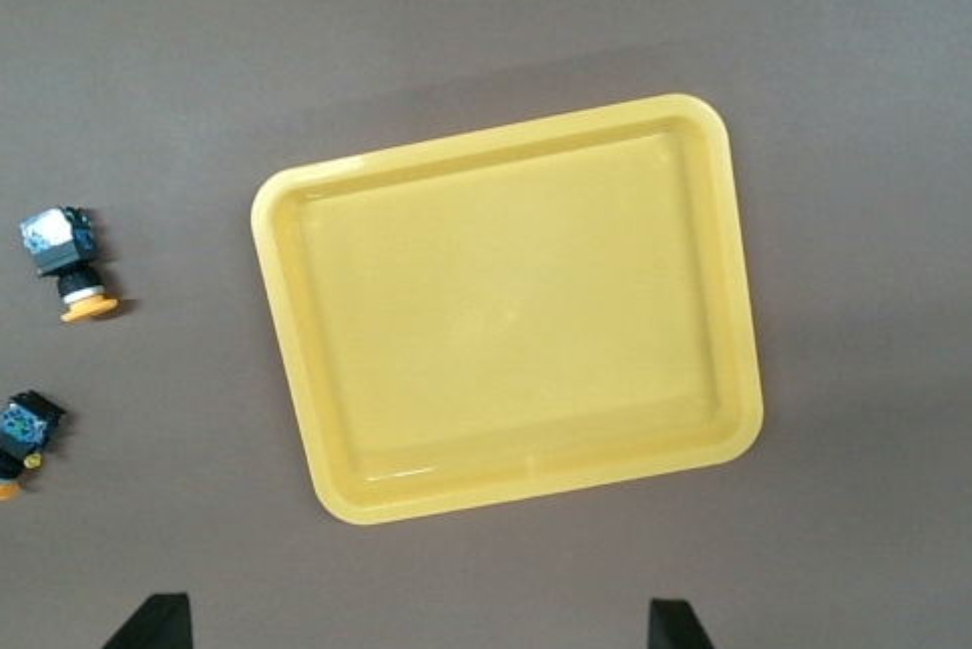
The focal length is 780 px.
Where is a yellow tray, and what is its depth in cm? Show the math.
Pixel: (509, 306)
Opposite edges: (283, 355), (743, 269)
Size in pixels = √((743 - 283)² + (355 - 269)²) = 468 px
True size ≈ 33.4 cm
Distance = focal length × true size / size in pixels = 780 × 33.4 / 468 = 55.7 cm
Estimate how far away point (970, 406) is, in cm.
58.6
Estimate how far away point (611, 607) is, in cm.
61.9
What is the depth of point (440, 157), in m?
0.539
